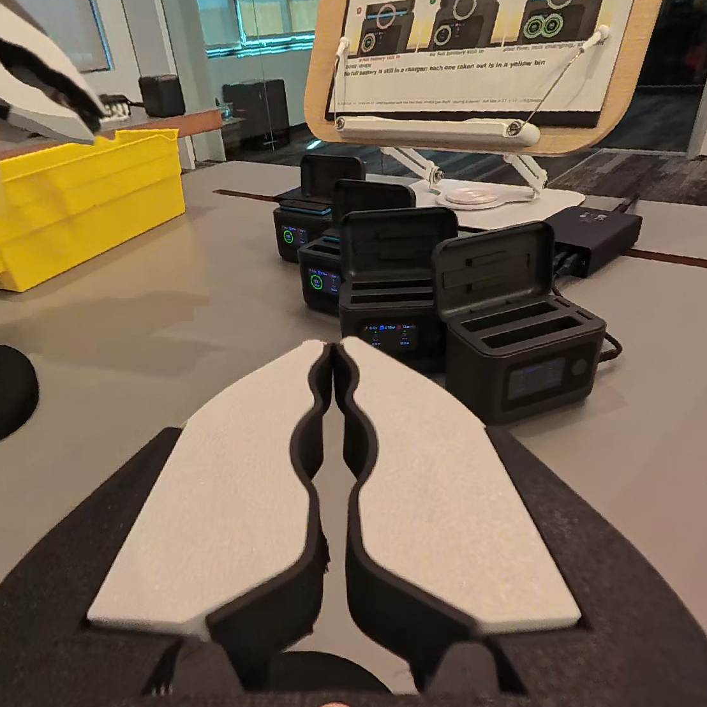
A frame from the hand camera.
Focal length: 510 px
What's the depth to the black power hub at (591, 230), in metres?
about 0.459 m
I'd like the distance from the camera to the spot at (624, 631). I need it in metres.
about 0.062 m
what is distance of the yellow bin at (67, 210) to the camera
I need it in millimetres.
about 528 mm
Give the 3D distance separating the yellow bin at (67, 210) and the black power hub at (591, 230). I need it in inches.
about 20.0 in
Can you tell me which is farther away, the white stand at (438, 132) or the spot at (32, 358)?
the white stand at (438, 132)
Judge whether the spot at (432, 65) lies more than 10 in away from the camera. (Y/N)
Y
